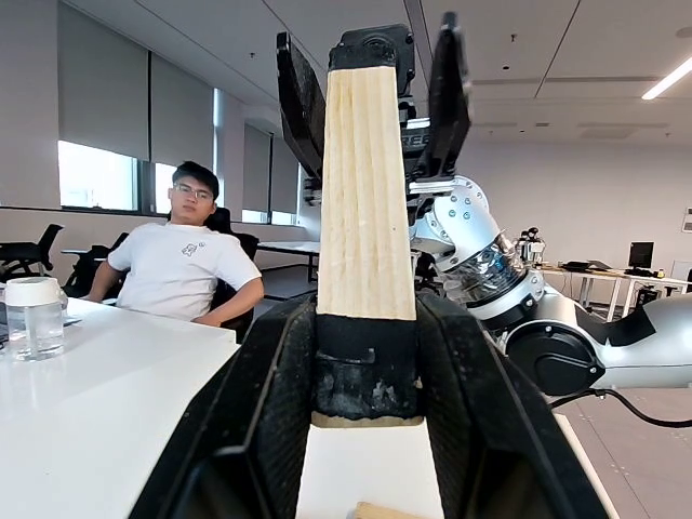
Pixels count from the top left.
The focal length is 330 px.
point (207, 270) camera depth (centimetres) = 111.4
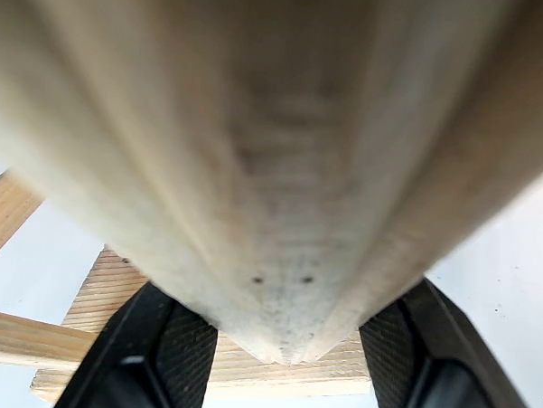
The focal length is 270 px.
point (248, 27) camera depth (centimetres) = 2.9
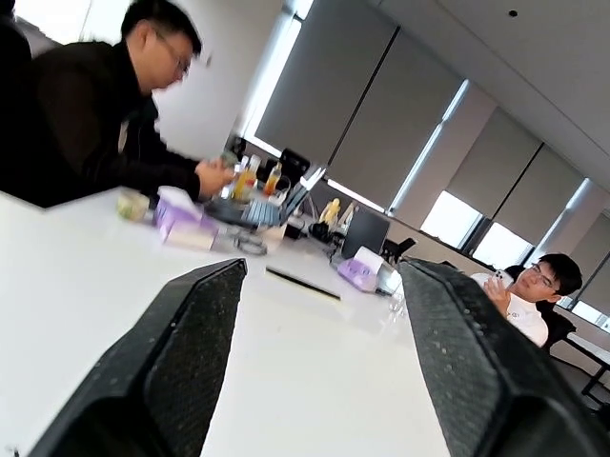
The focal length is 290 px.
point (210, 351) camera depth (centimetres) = 7.5
